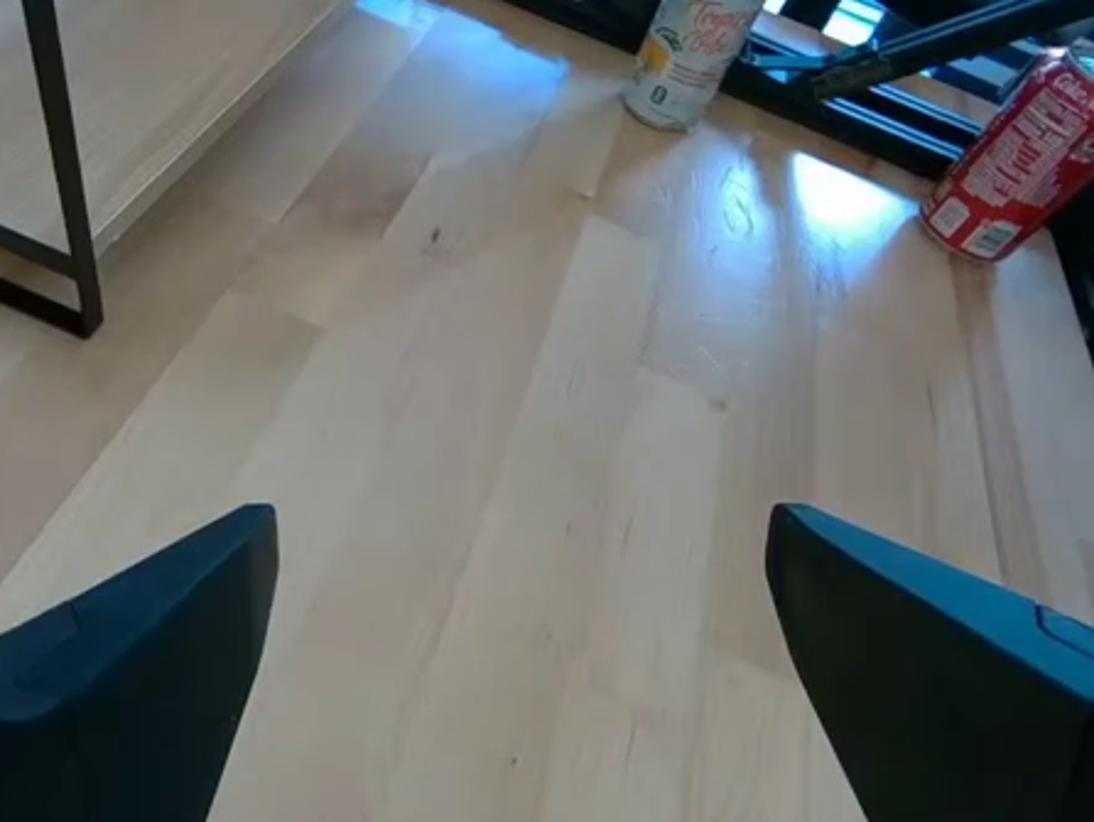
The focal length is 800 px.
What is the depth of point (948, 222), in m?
0.51
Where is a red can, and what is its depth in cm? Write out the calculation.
Location: (1075, 111)
Edge pixels: (997, 119), (1081, 186)
Apparent size = √((1081 - 997)² + (186 - 119)²) = 107 px
Actual size ≈ 6.1 cm
Depth = focal length × actual size / apparent size = 800 × 6.1 / 107 = 45.6 cm
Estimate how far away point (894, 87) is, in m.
0.64
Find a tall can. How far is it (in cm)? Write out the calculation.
Location: (697, 18)
Edge pixels: (661, 8), (739, 48)
Apparent size = √((739 - 661)² + (48 - 8)²) = 88 px
Actual size ≈ 5.4 cm
Depth = focal length × actual size / apparent size = 800 × 5.4 / 88 = 49.1 cm
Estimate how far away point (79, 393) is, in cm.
30.2
